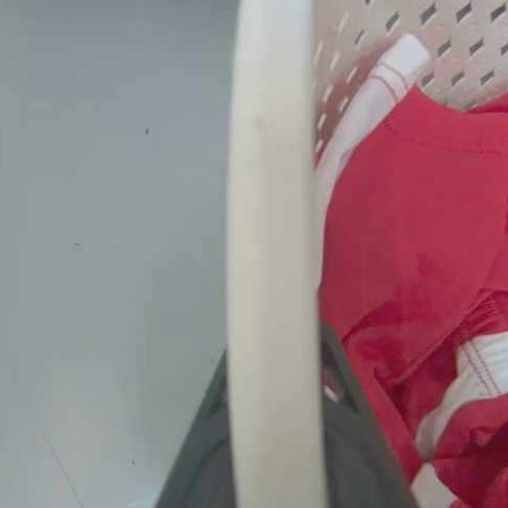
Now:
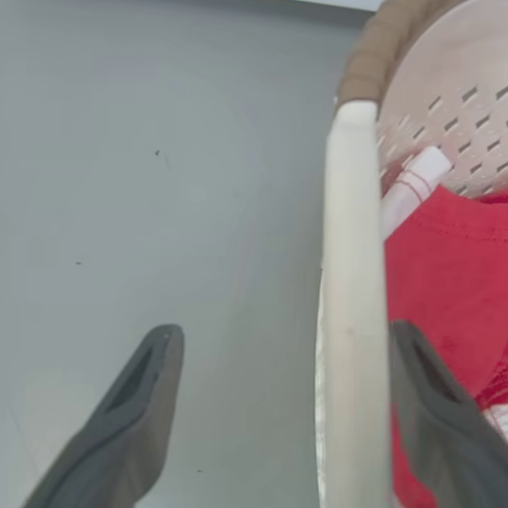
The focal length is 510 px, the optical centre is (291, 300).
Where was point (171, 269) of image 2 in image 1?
[122, 196]
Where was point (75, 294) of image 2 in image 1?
[13, 223]
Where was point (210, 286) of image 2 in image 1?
[166, 216]
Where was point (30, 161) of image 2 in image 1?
out of view
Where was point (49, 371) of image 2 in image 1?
out of view
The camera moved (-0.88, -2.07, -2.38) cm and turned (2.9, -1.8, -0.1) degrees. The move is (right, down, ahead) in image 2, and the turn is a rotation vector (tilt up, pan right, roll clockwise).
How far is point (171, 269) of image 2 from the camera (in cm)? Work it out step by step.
In image 1: (122, 196)
Lens distortion: small
Corrected for the turn = (122, 196) rotated by (-2.9, 1.8, 0.1) degrees = (141, 223)
Parallax in y = 223 - 269 = -46 px
Pixels from centre = 223 - 300 = -77 px
Depth = (focal length · move down - pixels from centre · move ahead) / parallax = (510 · (-2.07) - (-77) · (-2.38)) / (-46) = (-1055.7 - 183.26) / (-46) = -1238.96 / (-46) = 26.9 cm
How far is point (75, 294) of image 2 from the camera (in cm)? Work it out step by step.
In image 1: (13, 223)
Lens distortion: small
Corrected for the turn = (13, 223) rotated by (-2.9, 1.8, 0.1) degrees = (35, 250)
Parallax in y = 250 - 294 = -44 px
Pixels from centre = 250 - 300 = -50 px
Depth = (focal length · move down - pixels from centre · move ahead) / parallax = (510 · (-2.07) - (-50) · (-2.38)) / (-44) = (-1055.7 - 119) / (-44) = -1174.7 / (-44) = 26.7 cm
